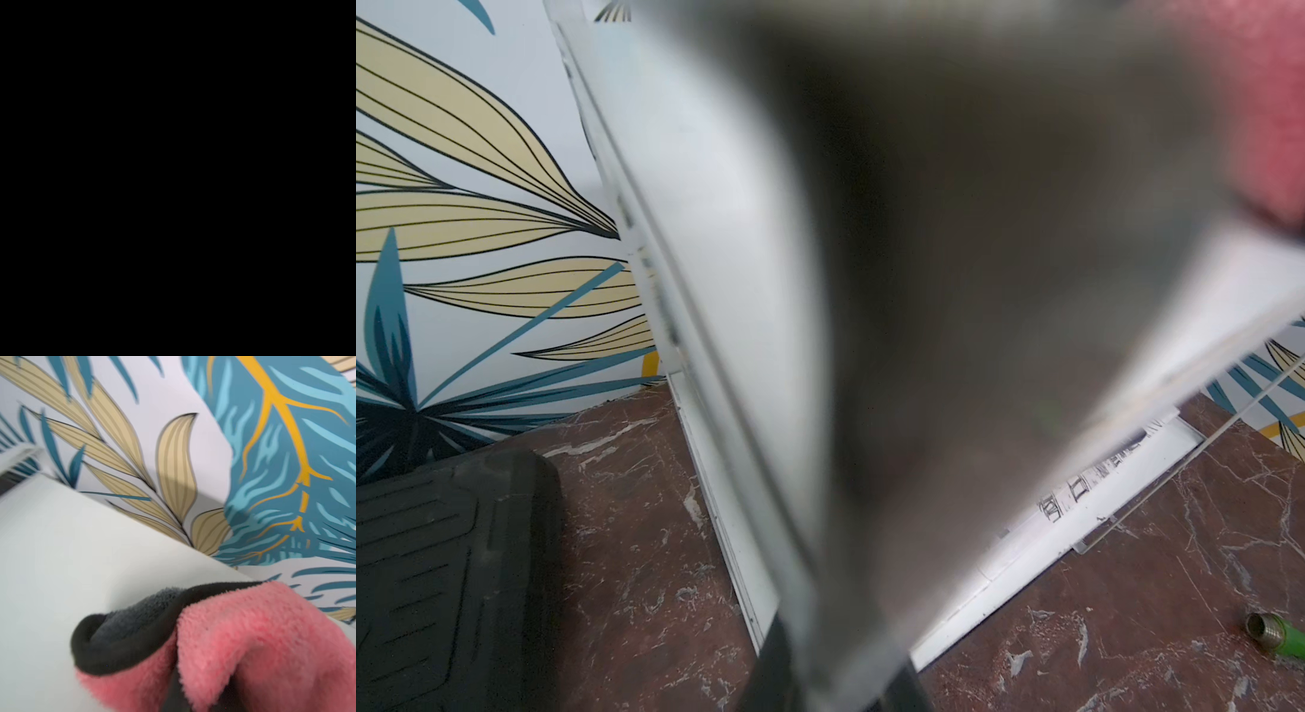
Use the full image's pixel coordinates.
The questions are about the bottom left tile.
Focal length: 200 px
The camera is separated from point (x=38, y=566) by five inches.
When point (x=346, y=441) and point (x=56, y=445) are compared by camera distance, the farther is point (x=56, y=445).
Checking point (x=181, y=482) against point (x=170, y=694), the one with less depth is point (x=170, y=694).
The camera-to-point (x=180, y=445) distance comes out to thirteen inches.
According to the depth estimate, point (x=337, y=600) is seventeen inches from the camera.
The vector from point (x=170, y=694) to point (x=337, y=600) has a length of twenty-one inches.
